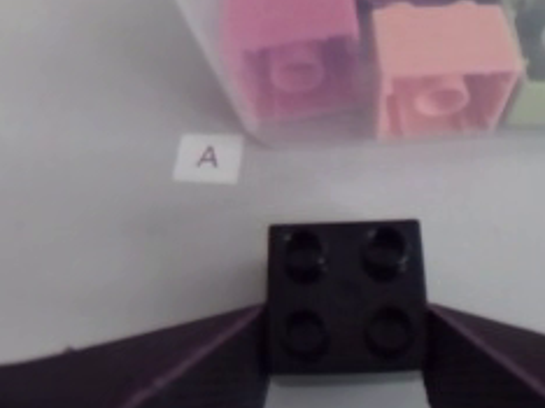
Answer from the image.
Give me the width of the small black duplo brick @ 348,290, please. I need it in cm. Just about 3.1 cm.
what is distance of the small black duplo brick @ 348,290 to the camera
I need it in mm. 100 mm or so.
